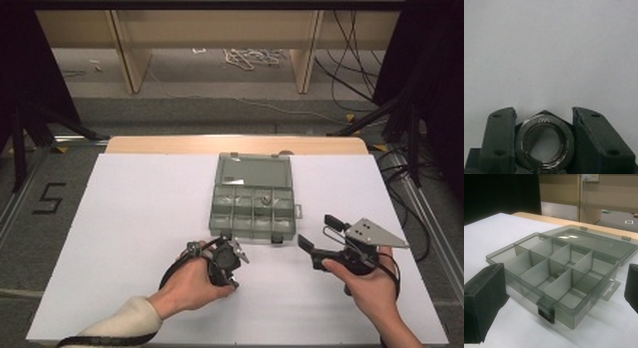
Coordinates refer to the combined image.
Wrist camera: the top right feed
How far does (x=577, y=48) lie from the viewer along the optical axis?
0.120 m

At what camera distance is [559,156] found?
92 millimetres

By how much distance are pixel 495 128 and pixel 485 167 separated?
0.054 ft

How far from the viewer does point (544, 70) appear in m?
0.117

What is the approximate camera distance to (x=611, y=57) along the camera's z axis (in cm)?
12.1

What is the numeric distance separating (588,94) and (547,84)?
0.016 metres

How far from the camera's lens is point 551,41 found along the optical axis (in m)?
0.119

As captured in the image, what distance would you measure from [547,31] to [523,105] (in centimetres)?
3.1

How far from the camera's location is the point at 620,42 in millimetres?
123

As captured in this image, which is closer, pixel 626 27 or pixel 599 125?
pixel 599 125

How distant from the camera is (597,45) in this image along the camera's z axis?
121 mm

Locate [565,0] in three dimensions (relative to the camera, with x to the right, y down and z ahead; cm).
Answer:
(0.5, -3.4, 12.3)

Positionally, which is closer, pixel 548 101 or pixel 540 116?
pixel 540 116

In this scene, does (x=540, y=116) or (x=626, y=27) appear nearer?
(x=540, y=116)

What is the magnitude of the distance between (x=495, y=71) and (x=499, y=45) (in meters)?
0.010

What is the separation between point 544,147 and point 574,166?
0.011m

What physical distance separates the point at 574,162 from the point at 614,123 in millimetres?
33

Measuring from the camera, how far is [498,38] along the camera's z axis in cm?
11.7

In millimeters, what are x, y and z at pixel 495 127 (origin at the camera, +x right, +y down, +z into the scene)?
(-16, 12, 84)

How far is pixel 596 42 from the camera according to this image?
0.121 meters

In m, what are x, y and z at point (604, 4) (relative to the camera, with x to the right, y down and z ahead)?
(0.021, -0.033, 0.124)
